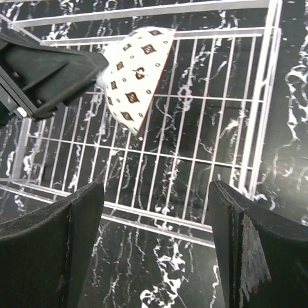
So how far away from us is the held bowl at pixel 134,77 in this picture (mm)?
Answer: about 220 millimetres
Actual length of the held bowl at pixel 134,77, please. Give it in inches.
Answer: about 3.5 inches
